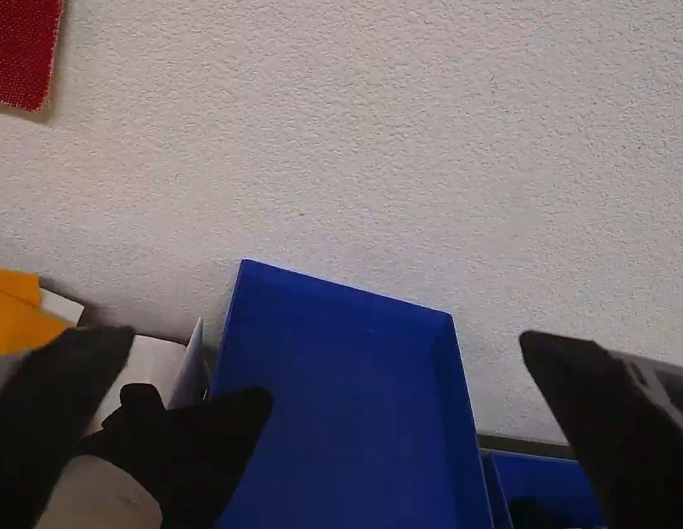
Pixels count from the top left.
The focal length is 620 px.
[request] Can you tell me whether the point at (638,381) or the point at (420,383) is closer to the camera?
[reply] The point at (638,381), it seems.
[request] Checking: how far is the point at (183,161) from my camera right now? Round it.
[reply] Roughly 40 centimetres.
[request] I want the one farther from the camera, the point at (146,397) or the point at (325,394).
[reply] The farther one is the point at (325,394).
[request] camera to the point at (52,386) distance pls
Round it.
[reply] Depth: 9 centimetres.
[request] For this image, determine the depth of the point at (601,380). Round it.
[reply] That's 9 centimetres.
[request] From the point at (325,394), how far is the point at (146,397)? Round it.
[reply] Somewhere around 15 centimetres.
